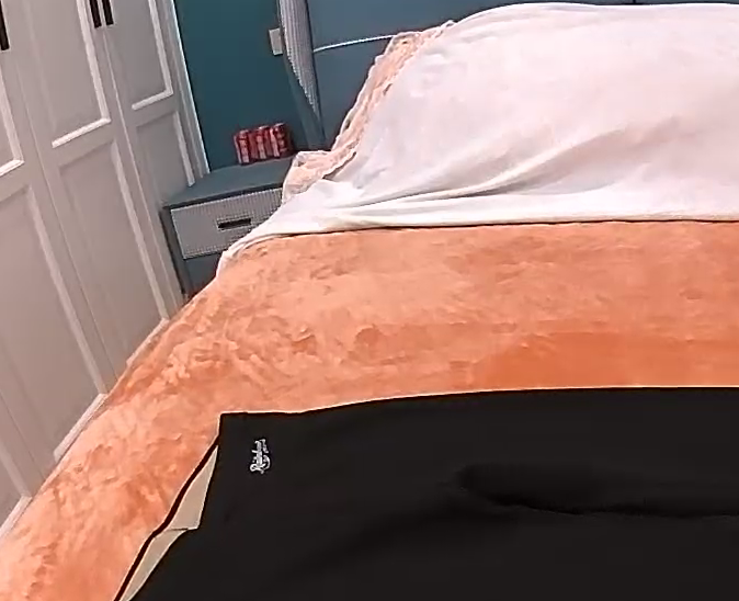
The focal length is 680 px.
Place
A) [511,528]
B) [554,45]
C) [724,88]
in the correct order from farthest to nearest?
[554,45], [724,88], [511,528]

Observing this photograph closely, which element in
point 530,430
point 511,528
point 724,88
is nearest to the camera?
point 511,528

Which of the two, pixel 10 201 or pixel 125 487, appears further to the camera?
pixel 10 201

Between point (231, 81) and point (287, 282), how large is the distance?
1416 millimetres

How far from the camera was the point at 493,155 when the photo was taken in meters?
1.260

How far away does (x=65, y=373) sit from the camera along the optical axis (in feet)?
5.193

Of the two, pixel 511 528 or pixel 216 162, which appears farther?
pixel 216 162

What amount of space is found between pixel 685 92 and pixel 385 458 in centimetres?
91.5

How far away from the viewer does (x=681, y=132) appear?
1.116m

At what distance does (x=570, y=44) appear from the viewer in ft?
4.160

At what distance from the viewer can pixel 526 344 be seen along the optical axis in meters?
0.776

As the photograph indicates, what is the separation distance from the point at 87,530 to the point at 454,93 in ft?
3.612

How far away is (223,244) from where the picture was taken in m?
2.104

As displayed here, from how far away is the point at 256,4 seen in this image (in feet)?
6.920

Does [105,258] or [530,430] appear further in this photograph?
[105,258]

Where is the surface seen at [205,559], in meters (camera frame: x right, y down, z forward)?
(-0.142, 0.207, 0.530)

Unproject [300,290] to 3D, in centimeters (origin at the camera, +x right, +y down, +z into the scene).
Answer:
(-10.5, -1.8, 105.2)

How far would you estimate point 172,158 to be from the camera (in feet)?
7.226

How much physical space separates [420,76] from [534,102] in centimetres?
33.3

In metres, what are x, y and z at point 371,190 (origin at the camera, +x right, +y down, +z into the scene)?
(-0.001, -0.232, 1.425)

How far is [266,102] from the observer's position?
2.251 metres

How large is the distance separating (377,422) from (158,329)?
4.955ft

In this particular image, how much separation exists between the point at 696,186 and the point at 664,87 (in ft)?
0.656
